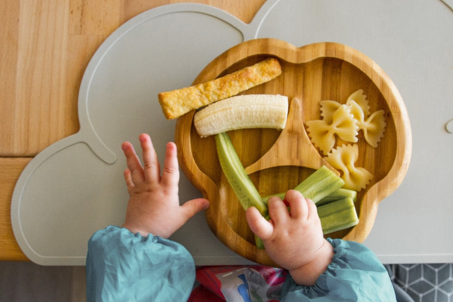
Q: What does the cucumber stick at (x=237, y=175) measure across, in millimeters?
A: 16
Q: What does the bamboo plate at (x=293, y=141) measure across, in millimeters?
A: 186
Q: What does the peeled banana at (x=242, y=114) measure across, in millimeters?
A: 27
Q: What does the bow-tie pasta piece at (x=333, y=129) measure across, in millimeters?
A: 38
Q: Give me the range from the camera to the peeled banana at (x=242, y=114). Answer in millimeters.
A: 437
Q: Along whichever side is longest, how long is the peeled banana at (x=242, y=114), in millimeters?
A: 77
